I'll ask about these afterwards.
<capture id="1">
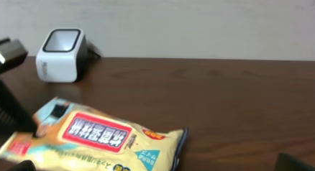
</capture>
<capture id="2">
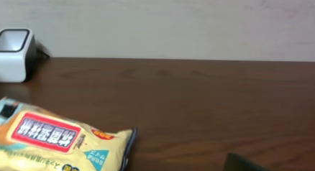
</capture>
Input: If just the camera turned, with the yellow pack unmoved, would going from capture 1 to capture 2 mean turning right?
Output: Yes
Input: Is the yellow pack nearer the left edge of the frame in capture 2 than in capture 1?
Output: Yes
